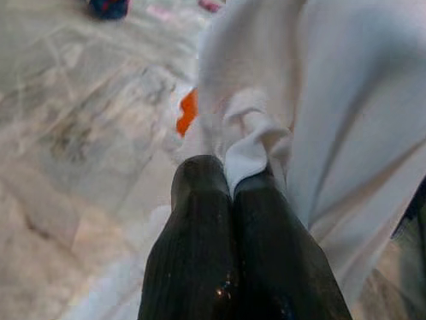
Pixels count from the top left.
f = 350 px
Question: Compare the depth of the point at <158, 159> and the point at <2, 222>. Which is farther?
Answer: The point at <158, 159>

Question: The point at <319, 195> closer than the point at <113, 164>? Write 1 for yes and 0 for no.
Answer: 1

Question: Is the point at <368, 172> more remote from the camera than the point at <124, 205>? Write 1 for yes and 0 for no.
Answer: 0

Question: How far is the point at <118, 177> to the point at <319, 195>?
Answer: 102.5 cm

